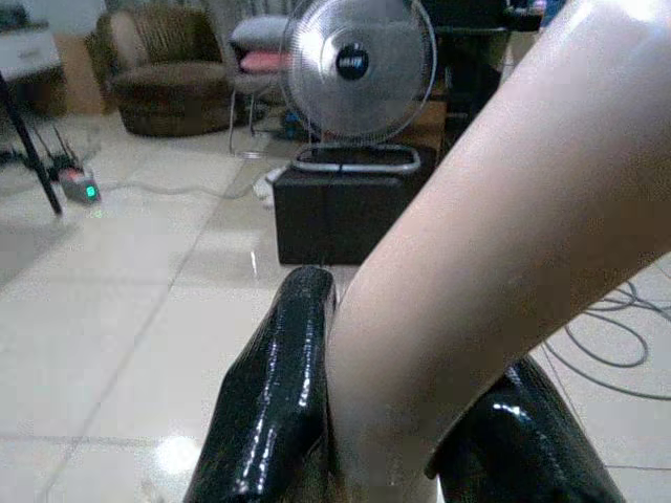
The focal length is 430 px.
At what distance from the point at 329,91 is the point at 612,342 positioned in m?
0.946

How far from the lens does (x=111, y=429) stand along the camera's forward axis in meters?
0.864

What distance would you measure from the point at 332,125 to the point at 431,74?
0.286m

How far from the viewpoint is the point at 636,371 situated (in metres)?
0.954

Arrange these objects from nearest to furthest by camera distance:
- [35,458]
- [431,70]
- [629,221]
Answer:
[629,221], [35,458], [431,70]

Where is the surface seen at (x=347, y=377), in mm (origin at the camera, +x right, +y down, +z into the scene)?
(2, 18, 59)

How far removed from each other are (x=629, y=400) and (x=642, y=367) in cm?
11.4

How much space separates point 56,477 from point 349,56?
3.643ft

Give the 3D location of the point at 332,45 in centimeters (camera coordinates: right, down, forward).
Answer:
(-0.5, -51.8, 109.1)

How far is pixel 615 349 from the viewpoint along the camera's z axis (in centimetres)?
100.9

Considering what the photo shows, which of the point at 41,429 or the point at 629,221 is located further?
the point at 41,429

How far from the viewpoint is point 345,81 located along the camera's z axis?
3.662 ft

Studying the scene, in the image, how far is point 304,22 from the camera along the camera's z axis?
109.7 cm

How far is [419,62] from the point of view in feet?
3.553

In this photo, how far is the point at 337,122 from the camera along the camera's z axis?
1159 mm

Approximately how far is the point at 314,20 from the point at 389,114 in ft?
1.006

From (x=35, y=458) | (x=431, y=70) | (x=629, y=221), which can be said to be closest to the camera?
(x=629, y=221)

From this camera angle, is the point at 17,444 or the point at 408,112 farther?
the point at 408,112

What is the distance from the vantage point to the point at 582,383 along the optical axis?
935 mm

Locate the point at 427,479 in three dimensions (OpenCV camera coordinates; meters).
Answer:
(0.015, 0.037, 0.068)

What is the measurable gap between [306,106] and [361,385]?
1173 millimetres

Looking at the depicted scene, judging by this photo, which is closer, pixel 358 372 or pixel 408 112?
pixel 358 372

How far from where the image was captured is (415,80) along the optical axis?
1100 mm
